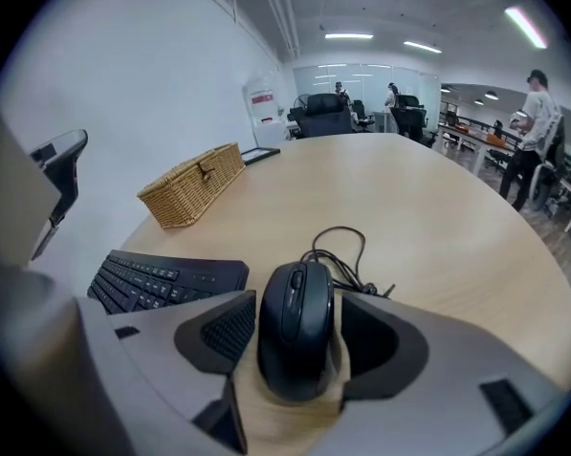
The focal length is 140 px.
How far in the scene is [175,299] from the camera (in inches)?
4.97

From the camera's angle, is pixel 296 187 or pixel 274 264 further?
pixel 296 187

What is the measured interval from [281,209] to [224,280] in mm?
144

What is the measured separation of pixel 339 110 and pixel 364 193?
1.283 meters

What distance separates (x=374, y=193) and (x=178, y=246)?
36.2 cm

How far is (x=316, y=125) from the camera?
106.6 cm

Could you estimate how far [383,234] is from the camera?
6.27 inches

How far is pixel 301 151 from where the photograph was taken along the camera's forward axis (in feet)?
1.606

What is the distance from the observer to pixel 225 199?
322 millimetres

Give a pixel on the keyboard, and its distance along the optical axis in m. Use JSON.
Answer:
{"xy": [164, 272], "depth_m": 0.152}

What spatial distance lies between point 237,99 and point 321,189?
1324 millimetres

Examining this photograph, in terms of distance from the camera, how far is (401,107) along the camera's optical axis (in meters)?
1.204

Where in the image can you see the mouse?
[296,325]

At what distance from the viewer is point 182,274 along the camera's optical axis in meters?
0.151

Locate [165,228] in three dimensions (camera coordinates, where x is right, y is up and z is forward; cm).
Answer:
(-28.0, -0.4, 28.8)

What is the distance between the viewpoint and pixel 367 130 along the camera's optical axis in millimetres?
3893

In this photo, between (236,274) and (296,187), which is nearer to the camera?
(236,274)

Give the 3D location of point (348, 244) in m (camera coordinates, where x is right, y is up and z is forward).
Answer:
(0.075, -0.020, 0.163)

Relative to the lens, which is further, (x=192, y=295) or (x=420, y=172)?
(x=420, y=172)
